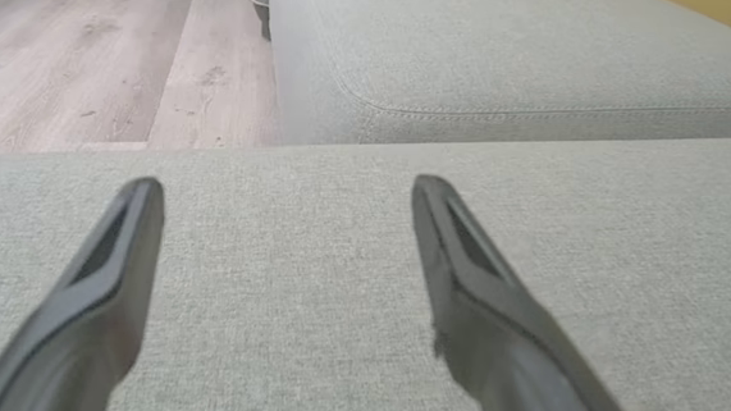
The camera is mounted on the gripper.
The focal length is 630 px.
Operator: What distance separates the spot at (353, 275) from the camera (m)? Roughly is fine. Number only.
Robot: 0.28
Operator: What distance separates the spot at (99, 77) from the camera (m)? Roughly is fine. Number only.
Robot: 1.47
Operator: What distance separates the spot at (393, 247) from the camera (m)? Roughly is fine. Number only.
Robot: 0.30
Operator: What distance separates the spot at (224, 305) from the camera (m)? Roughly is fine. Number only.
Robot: 0.26
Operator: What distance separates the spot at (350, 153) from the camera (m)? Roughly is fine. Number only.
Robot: 0.41
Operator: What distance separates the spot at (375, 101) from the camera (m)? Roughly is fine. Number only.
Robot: 0.59
